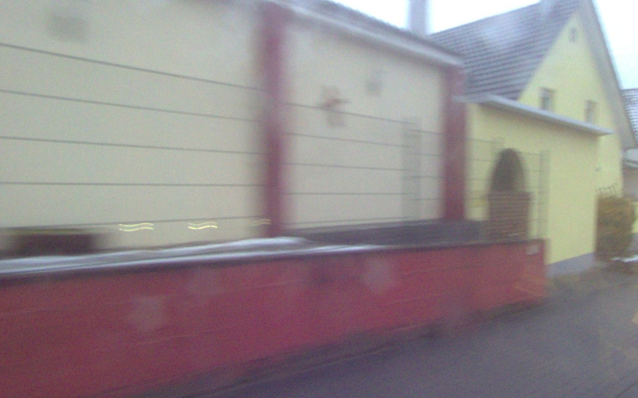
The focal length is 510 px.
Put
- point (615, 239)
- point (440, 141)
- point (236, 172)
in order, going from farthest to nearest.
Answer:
point (615, 239) → point (440, 141) → point (236, 172)

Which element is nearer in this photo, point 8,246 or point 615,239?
point 8,246

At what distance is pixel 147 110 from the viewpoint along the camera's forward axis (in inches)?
212

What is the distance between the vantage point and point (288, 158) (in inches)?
252

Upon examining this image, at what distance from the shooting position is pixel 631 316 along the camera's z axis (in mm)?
7462

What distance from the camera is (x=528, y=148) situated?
10.8 meters

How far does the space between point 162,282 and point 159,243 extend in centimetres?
206

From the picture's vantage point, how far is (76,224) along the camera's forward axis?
4.88 m

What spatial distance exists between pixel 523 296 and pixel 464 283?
1767 mm

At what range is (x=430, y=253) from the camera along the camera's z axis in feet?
19.0

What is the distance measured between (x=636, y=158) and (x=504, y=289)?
58.8 ft

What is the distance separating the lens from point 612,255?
15.9 metres

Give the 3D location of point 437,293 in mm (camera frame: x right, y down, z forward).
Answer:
(1382, 1063, 5866)

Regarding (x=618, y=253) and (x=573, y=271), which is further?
(x=618, y=253)

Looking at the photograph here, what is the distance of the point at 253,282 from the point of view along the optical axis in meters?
4.01

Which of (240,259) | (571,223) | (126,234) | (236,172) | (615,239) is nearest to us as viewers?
(240,259)

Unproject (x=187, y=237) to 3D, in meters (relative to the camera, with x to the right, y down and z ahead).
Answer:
(-1.49, 0.42, 5.71)

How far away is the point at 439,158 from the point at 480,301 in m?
3.28

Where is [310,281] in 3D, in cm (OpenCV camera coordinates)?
(-8, 70, 444)

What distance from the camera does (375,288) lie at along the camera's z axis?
16.6 feet

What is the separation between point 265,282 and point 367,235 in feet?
9.40

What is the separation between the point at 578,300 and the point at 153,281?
7.69 metres

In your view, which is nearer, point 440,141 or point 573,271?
point 440,141
